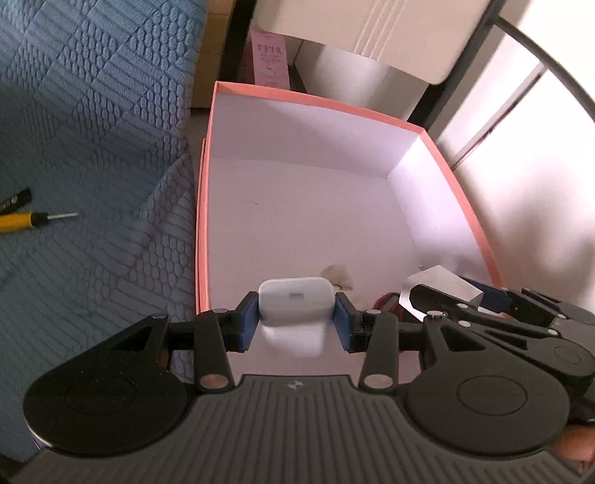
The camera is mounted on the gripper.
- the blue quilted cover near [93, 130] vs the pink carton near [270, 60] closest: the blue quilted cover
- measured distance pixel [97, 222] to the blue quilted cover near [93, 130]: 11.6 centimeters
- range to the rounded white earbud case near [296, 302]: 12.8 centimeters
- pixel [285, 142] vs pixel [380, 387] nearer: pixel [380, 387]
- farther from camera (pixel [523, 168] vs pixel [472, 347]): pixel [523, 168]
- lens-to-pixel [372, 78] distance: 62.5 centimeters
